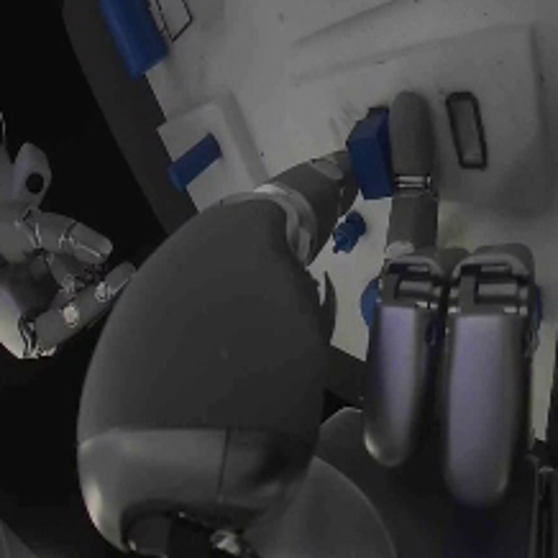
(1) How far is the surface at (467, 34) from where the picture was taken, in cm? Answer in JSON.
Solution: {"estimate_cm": 8.6}
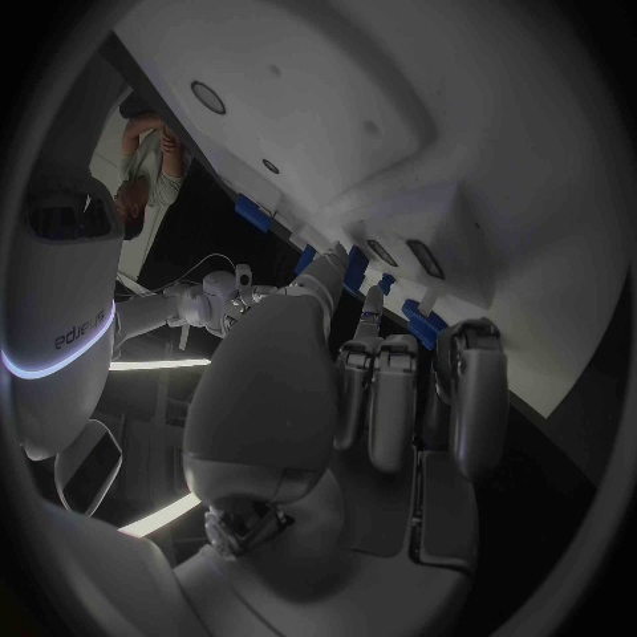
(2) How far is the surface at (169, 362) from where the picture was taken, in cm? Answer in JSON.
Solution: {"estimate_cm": 178.8}
